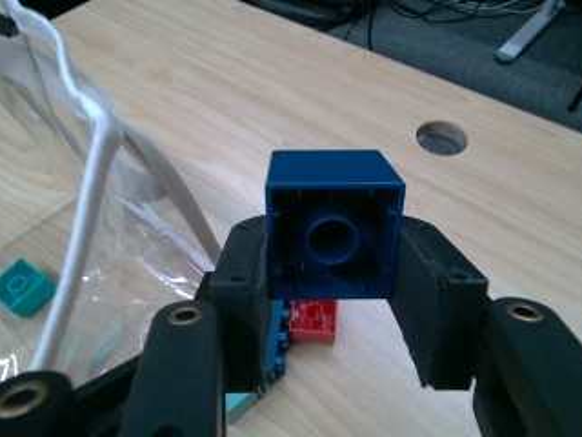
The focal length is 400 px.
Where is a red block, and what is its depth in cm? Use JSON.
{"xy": [315, 321], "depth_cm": 27.0}
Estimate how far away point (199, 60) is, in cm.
48.4
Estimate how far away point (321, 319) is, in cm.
27.0
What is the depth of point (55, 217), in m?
0.355
